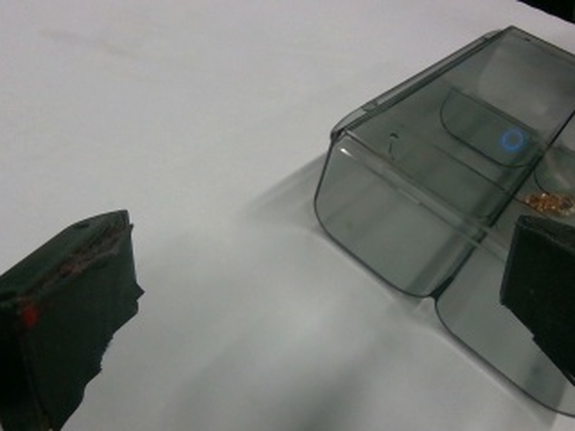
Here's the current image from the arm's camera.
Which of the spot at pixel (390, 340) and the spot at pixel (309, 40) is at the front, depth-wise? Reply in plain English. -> Between the spot at pixel (390, 340) and the spot at pixel (309, 40), the one closer to the camera is the spot at pixel (390, 340).
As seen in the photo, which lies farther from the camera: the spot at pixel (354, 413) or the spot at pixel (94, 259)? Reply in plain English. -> Checking the spot at pixel (354, 413) against the spot at pixel (94, 259), the farther from the camera turns out to be the spot at pixel (354, 413).
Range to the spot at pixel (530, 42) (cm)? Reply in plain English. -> The picture puts the spot at pixel (530, 42) at a depth of 23.3cm.
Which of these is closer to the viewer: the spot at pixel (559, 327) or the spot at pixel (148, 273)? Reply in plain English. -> From the camera's viewpoint, the closer of the spot at pixel (559, 327) and the spot at pixel (148, 273) is the spot at pixel (559, 327).
